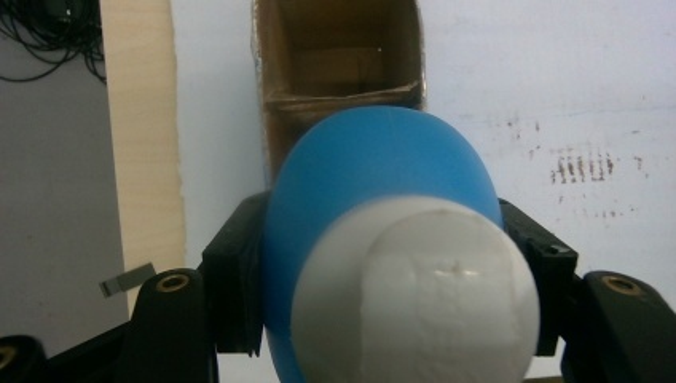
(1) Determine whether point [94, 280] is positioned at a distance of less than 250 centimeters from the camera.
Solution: yes
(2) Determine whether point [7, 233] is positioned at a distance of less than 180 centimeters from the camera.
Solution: yes
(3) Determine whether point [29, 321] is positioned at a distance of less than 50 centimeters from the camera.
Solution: no
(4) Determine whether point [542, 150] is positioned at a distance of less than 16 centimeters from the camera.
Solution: no
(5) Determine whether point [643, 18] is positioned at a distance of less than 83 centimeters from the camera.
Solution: yes
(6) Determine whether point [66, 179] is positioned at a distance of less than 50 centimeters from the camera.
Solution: no
